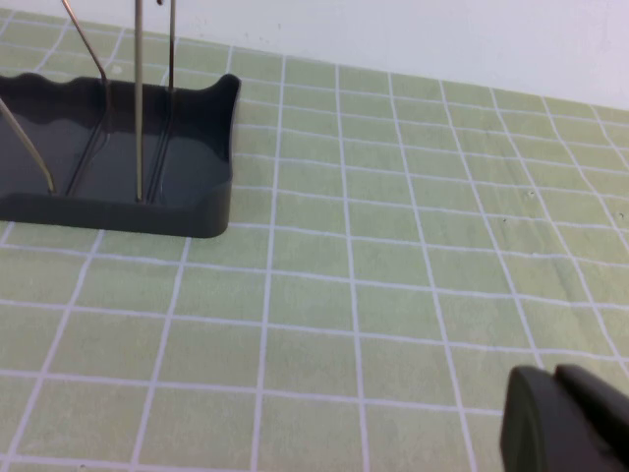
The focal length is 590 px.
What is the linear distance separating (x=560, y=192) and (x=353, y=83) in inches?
8.09

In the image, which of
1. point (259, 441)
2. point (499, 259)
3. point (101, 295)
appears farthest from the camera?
point (499, 259)

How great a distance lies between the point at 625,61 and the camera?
0.561 m

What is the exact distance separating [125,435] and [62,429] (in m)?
0.026

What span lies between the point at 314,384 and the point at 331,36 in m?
0.370

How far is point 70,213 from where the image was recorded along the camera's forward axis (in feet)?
1.123

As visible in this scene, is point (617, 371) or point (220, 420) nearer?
point (220, 420)

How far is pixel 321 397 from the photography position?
0.947 feet

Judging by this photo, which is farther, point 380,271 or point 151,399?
point 380,271

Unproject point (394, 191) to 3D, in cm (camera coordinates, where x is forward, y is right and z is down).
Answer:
(42.8, 5.9, -4.2)

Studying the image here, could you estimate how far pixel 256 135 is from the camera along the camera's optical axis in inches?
17.84

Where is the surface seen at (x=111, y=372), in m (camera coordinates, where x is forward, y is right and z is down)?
(0.280, -0.094, 0.057)

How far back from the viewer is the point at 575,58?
56.0cm

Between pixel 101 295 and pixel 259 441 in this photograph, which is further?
pixel 101 295

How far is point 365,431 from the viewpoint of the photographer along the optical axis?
0.915ft

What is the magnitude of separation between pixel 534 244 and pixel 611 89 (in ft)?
0.873

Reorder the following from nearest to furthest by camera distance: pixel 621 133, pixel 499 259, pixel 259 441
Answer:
pixel 259 441 < pixel 499 259 < pixel 621 133

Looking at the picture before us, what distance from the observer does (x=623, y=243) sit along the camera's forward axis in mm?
426

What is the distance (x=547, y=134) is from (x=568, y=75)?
0.271 ft

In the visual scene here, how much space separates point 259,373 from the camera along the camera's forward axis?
293 mm

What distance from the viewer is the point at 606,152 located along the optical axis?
0.522 metres

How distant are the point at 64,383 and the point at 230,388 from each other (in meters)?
0.074

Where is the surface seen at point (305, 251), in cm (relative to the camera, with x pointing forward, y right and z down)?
(36.5, -0.5, 0.1)
